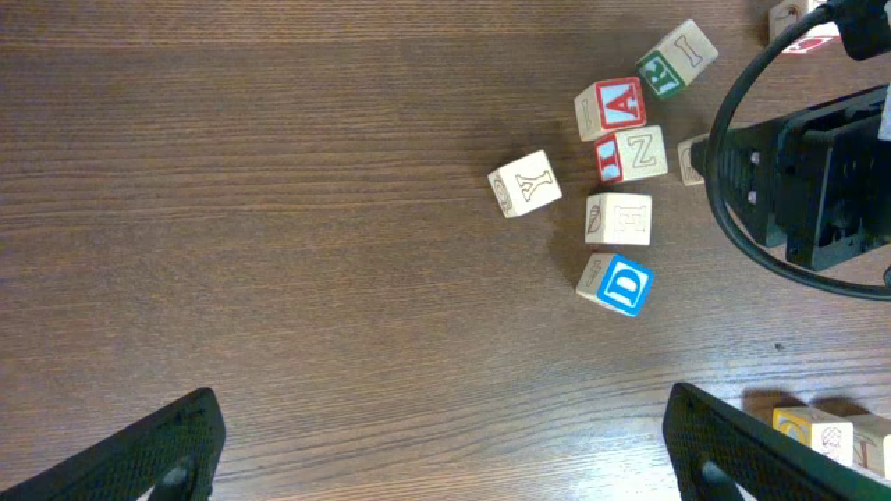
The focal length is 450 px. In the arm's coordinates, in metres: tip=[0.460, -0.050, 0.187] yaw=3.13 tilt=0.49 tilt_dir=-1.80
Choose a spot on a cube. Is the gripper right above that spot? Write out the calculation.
Cube: pixel (610, 110)
Spot straight below the gripper: (409, 309)
Error right in the image ≈ 0.118 m
Error up in the image ≈ 0.124 m
Image right, in the arm's axes = (cos(yaw), sin(yaw)) = (cos(3.13), sin(3.13)) = (-1.000, 0.012)
Image up, in the arm's axes = (-sin(yaw), cos(yaw)) = (-0.012, -1.000)
Move = error right · image right + error up · image up = 0.118 · (-1.000, 0.012) + 0.124 · (-0.012, -1.000) = (-0.119, -0.123) m
New position = tip + move = (0.460, -0.050) + (-0.119, -0.123) = (0.341, -0.173) m
Length of the move = √((-0.119)² + (-0.123)²) = 0.171 m
Lined up (within 0.02 m)? 0.171 ≥ 0.02, so no
